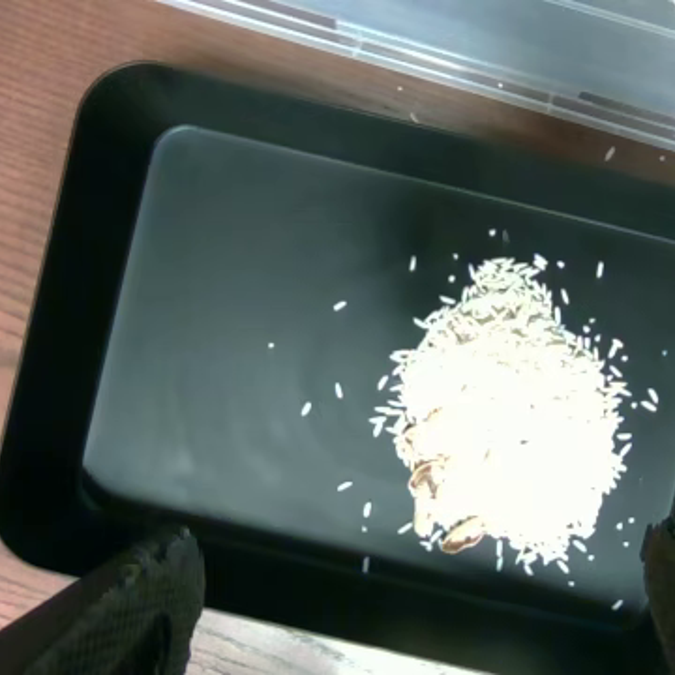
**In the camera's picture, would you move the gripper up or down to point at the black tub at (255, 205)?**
Up.

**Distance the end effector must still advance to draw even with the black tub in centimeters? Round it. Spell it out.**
Eighteen centimetres.

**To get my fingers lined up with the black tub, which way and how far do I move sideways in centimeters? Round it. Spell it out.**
Seven centimetres to the left.

